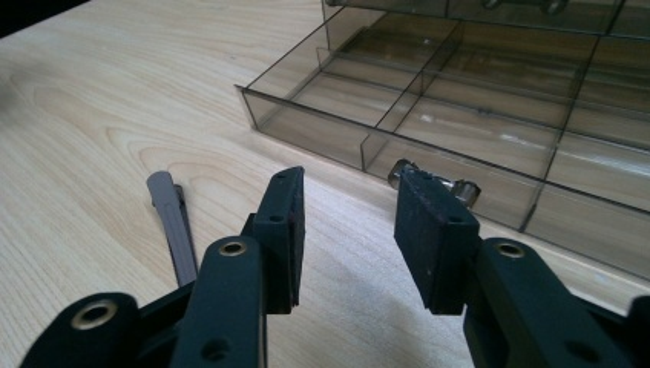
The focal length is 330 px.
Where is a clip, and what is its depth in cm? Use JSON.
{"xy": [175, 226], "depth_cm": 15.7}
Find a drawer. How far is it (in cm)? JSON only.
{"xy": [474, 131], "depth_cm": 17.2}
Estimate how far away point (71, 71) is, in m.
0.304
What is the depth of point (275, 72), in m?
0.193
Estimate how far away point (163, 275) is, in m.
0.143
